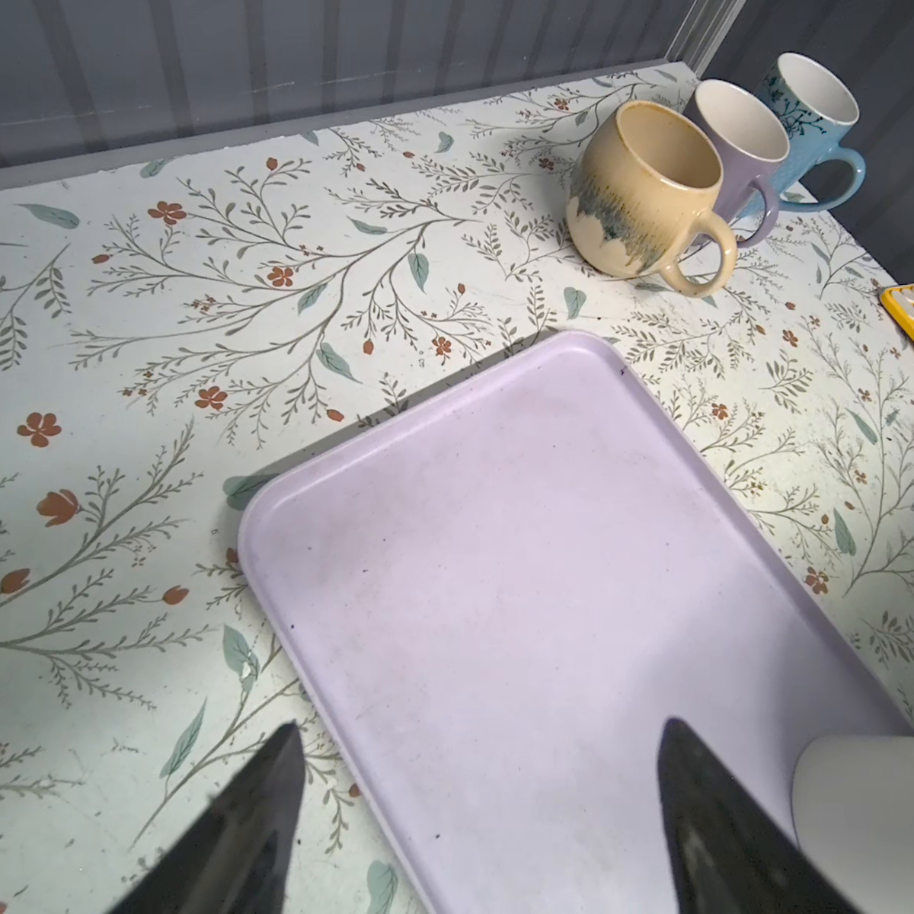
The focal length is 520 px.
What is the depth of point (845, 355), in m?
0.463
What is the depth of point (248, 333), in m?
0.297
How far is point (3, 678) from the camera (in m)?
0.203
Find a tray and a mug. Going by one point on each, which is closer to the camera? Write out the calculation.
Tray: pixel (517, 579), depth: about 28.1 cm
Mug: pixel (650, 135), depth: about 38.0 cm
Compare the depths: 28.1 < 38.0
Answer: tray
